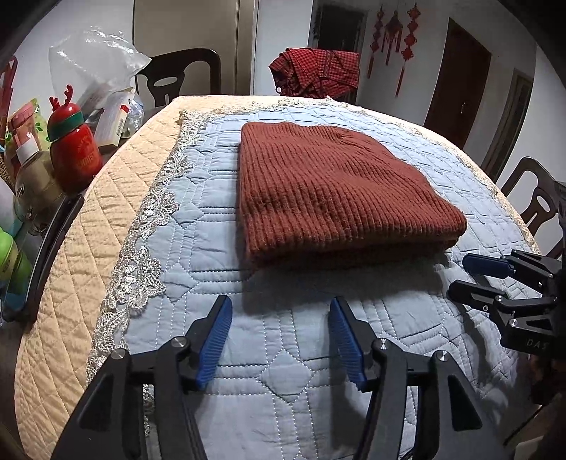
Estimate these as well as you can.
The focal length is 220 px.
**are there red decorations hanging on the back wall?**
yes

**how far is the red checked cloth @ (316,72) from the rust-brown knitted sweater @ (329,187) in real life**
1045 mm

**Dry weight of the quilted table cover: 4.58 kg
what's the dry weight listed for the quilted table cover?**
4.58 kg

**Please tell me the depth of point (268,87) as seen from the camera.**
1233 mm

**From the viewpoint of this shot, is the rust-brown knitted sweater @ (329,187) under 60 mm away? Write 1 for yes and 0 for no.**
0

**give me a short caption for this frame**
Robot grippers around a folded garment on a table

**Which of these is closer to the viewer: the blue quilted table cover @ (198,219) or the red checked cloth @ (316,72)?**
the blue quilted table cover

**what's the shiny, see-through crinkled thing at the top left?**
a clear plastic bag

